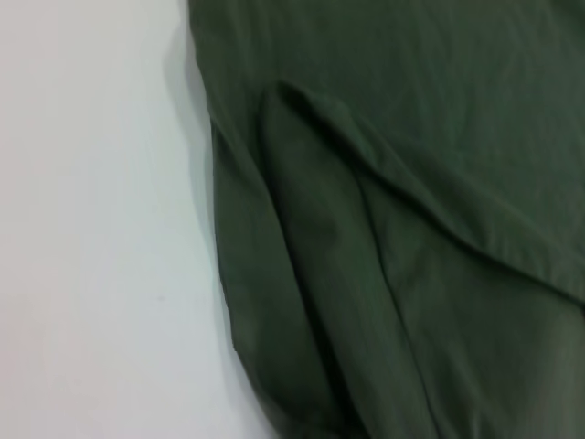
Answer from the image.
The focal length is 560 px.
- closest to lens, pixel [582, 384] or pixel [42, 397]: pixel [42, 397]
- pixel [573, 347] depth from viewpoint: 0.27 m
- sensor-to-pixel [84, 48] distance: 0.21 m
